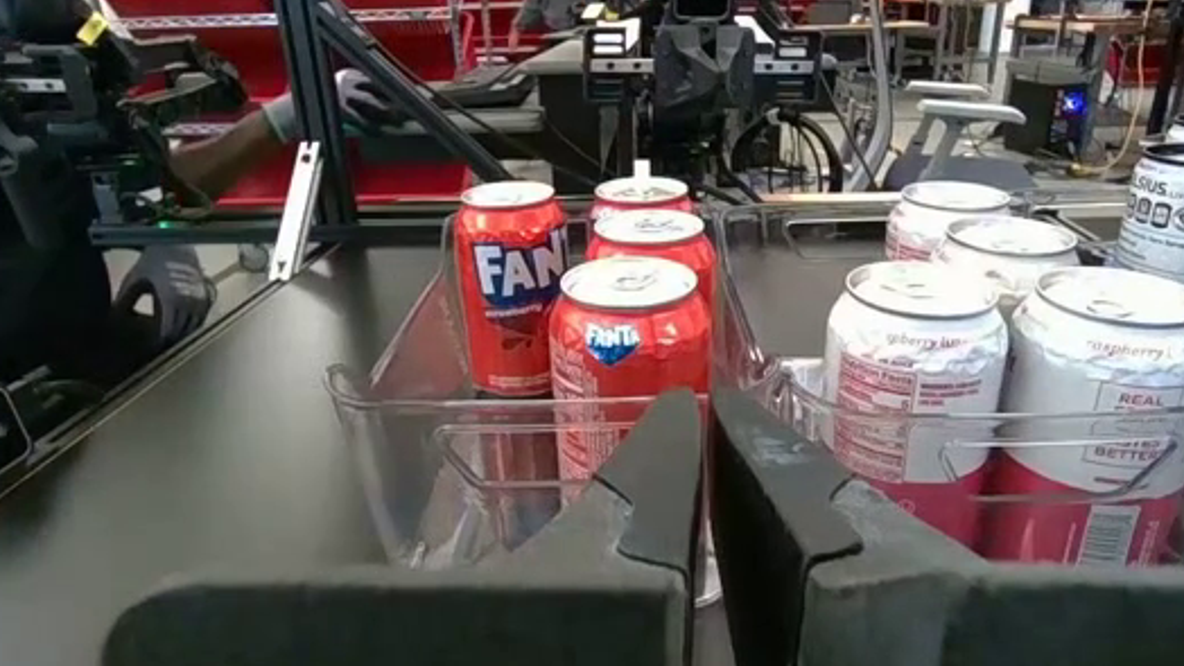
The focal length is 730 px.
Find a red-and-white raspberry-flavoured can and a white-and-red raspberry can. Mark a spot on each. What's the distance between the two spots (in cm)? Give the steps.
Red-and-white raspberry-flavoured can: pixel (1117, 346), depth ~ 24.8 cm
White-and-red raspberry can: pixel (916, 351), depth ~ 26.5 cm
Gap in the image plane ~ 6.3 cm
Depth gap = 26.5 - 24.8 = 1.7 cm
Distance = sqrt(gap in the image plane**2 + depth gap**2) = sqrt(6.3**2 + 1.7**2) = 6.5 cm
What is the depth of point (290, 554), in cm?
32.4
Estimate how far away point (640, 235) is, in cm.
30.3
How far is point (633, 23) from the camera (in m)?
0.56
